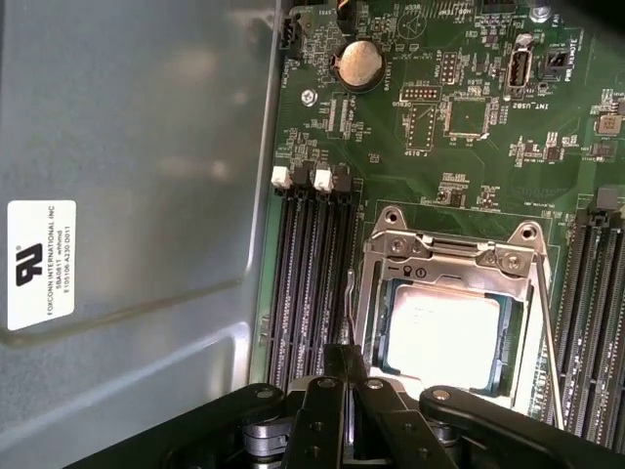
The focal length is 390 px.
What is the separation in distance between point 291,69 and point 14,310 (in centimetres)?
15.1

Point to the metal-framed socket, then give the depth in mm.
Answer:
[450,255], 160 mm

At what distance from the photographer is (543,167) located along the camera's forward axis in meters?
0.15

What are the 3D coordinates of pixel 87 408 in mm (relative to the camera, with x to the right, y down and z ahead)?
(-67, 50, 113)

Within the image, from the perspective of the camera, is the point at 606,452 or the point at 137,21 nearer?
the point at 606,452

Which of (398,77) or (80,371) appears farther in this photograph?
(398,77)

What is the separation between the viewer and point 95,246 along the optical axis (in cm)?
10.6

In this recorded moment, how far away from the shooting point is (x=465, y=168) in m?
0.16

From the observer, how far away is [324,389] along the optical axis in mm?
110

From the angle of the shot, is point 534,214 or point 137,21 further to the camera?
point 534,214

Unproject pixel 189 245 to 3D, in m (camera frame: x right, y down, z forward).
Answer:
(-0.047, 0.003, 0.146)

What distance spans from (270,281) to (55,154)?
0.382ft

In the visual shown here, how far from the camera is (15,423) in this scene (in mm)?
93

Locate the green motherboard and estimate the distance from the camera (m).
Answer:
[410, 148], 0.169 m

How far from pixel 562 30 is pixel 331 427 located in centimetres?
16.6

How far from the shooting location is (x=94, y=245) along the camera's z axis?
0.11m

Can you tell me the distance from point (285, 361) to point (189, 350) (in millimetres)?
52

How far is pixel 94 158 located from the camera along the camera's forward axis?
0.10 meters

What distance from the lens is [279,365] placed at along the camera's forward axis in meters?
0.19
